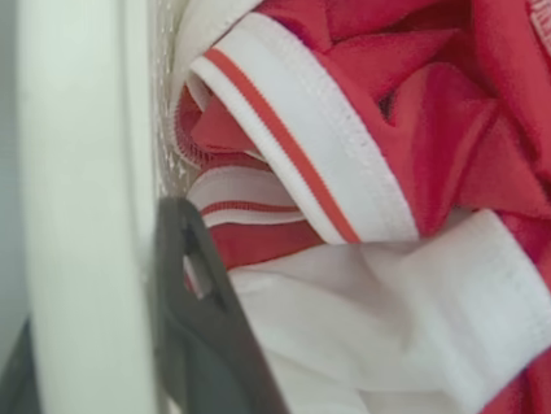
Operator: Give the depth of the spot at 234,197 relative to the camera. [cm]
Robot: 15.1 centimetres
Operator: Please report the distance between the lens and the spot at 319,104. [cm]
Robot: 12.6 centimetres
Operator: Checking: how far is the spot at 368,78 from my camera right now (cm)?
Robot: 14.4 centimetres
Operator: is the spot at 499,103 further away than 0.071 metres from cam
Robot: yes
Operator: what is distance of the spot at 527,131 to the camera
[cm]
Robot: 13.4 centimetres
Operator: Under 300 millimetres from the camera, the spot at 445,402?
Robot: yes
